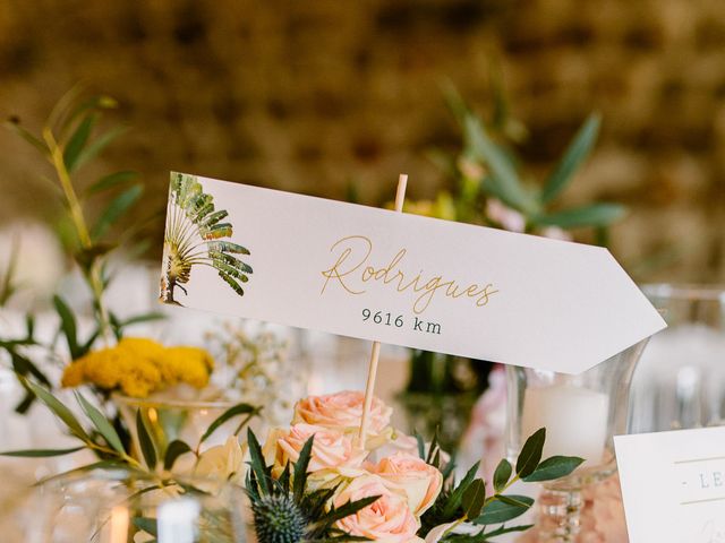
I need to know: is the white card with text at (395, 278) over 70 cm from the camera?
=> nope
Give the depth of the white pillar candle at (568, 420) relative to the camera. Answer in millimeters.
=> 557 mm
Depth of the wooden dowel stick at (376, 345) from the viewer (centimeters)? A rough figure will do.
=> 50 cm
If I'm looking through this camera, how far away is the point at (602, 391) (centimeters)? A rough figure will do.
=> 57 cm
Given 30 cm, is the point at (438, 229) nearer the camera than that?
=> nope
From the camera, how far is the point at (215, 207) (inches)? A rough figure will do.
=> 20 in
